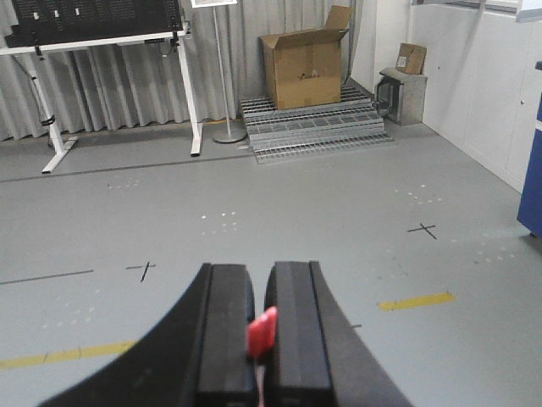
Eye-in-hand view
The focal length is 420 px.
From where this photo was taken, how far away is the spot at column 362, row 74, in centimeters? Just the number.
366.9
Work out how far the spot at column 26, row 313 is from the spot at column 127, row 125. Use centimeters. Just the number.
210.0
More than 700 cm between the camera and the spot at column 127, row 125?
No.
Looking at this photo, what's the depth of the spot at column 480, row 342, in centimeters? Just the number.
134.2
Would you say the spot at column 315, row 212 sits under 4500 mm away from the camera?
Yes.
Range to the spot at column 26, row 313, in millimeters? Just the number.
1643
